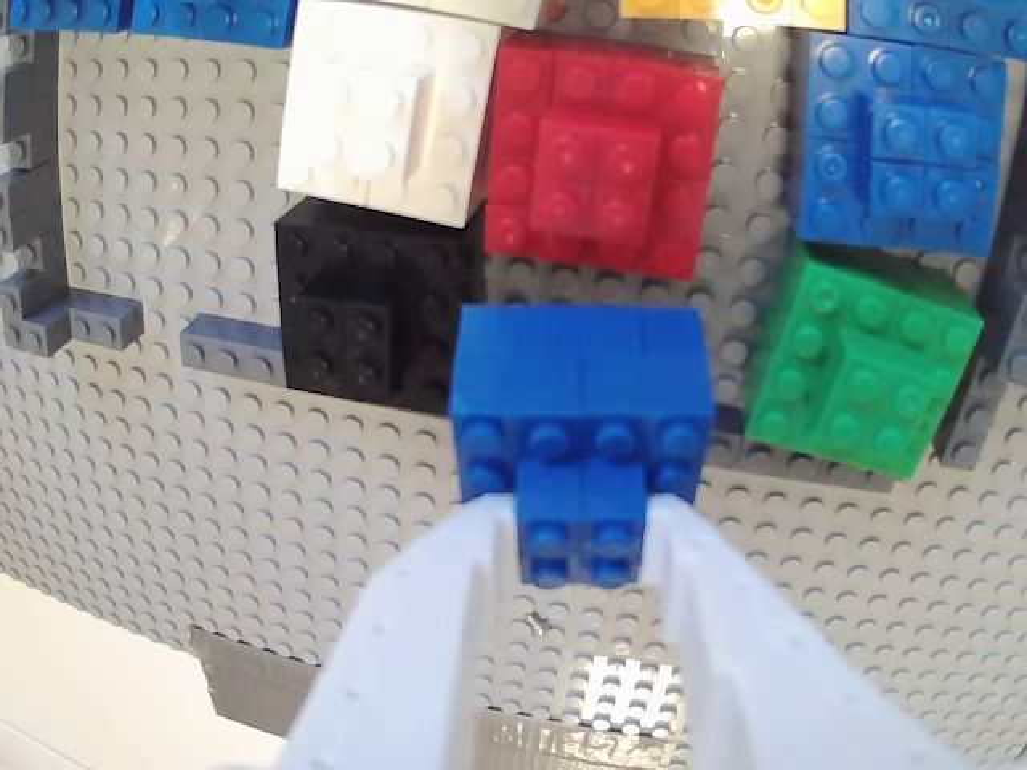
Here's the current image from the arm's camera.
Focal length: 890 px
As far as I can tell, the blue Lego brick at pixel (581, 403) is 114 mm from the camera.
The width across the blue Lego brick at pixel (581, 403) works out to 33 mm.
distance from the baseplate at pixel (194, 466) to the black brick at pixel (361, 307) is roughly 94 mm
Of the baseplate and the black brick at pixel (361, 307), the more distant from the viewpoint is the baseplate.
